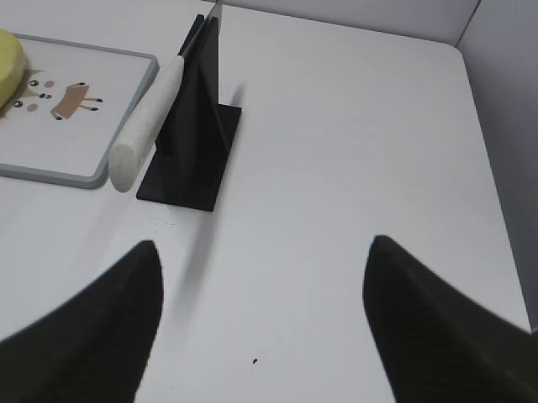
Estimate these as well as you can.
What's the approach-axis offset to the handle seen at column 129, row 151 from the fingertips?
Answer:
5.8in
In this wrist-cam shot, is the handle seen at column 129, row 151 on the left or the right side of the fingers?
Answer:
left
